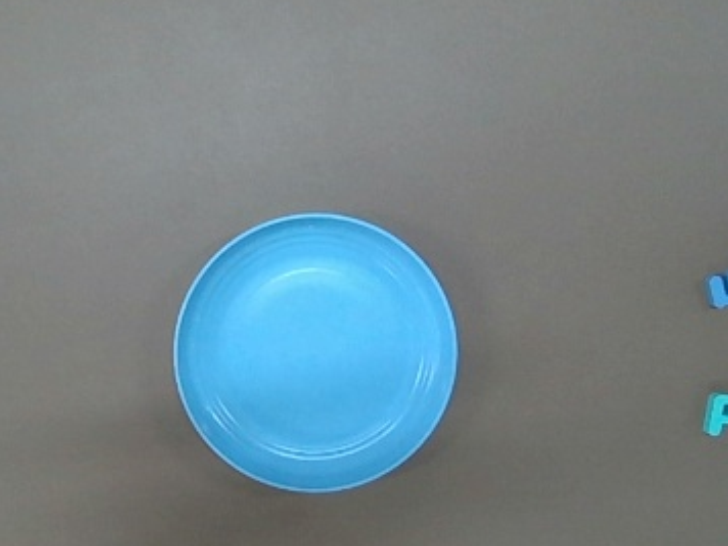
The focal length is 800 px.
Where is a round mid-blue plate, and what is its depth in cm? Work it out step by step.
Position in the image: (315, 350)
Opposite edges: (174, 353), (457, 353)
Size in pixels = 457 - 174 = 283 px
Actual size ≈ 19.7 cm
Distance from the camera = focal length × actual size / size in pixels = 800 × 19.7 / 283 = 55.7 cm
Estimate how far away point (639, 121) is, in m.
0.55
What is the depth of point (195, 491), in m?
0.59
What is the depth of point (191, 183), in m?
0.56
